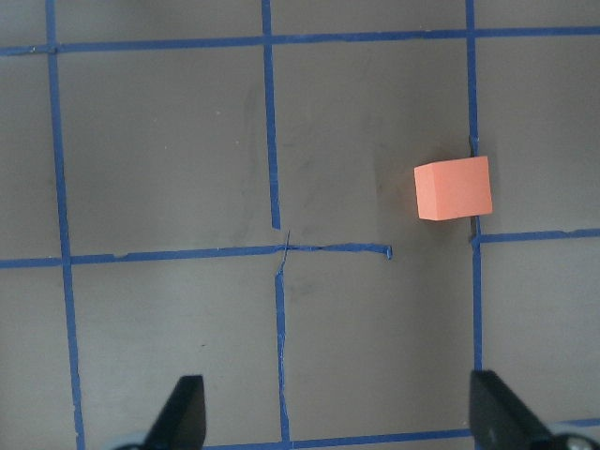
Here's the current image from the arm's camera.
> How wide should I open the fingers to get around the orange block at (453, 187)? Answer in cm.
approx. 7.7 centimeters
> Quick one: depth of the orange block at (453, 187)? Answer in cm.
approx. 45.2 centimeters
